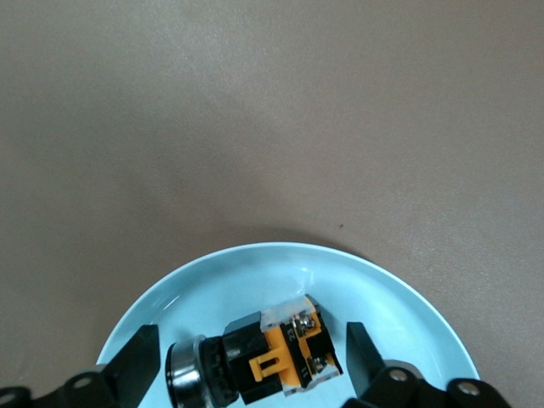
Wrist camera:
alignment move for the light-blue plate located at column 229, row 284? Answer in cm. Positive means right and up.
-1.2, +2.4
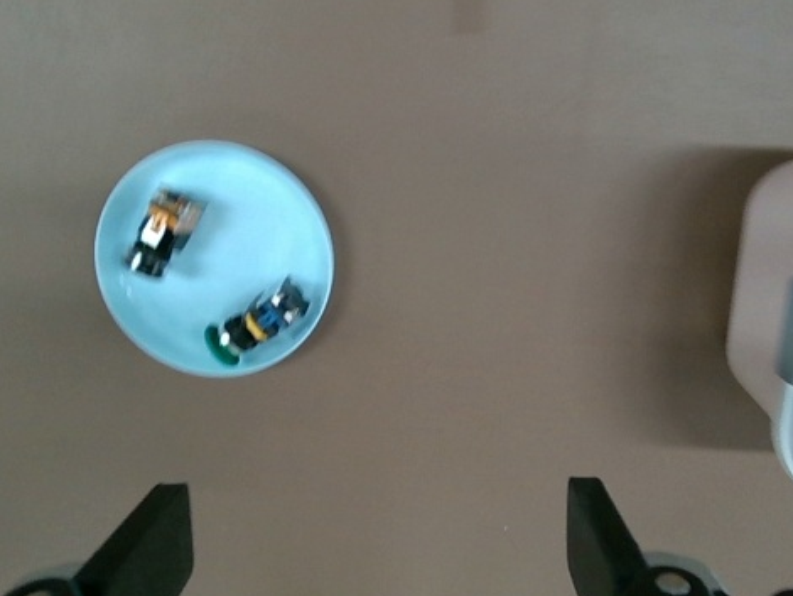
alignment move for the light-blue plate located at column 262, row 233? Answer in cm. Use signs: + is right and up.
-11.8, +4.3
